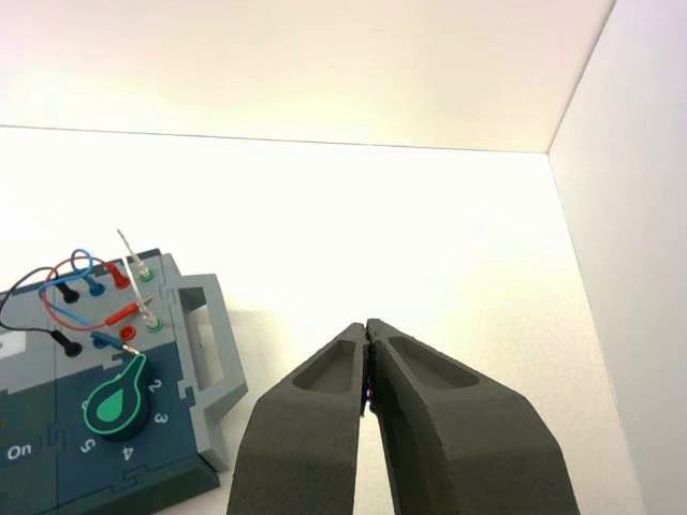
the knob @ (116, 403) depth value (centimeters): 34.3
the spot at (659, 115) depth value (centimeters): 42.4
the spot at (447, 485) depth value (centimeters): 7.0
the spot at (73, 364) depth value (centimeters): 38.4
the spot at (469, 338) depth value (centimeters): 48.6
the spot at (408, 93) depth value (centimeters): 56.2
